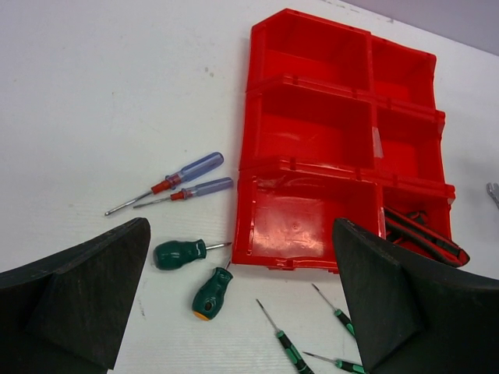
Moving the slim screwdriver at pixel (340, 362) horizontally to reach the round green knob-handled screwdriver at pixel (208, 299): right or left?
Left.
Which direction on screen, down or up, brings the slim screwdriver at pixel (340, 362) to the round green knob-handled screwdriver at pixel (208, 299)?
Up.
